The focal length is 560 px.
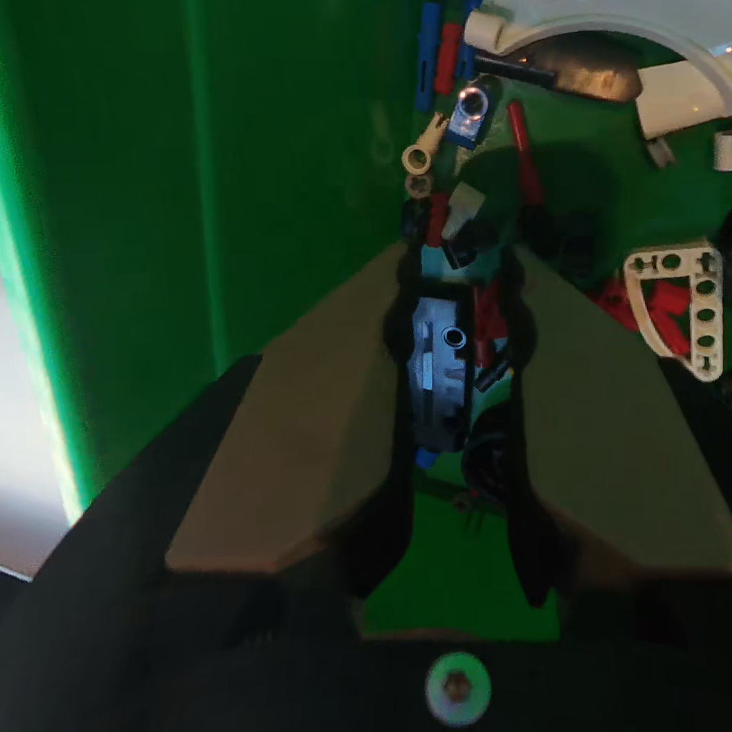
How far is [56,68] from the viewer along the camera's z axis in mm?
60

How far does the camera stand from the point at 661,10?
9.6 centimetres

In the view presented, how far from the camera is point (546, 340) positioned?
0.093 meters

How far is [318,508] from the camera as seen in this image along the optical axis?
0.074 metres

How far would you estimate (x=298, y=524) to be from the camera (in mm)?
73

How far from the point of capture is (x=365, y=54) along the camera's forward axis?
0.350 ft

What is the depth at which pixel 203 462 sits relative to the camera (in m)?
0.083
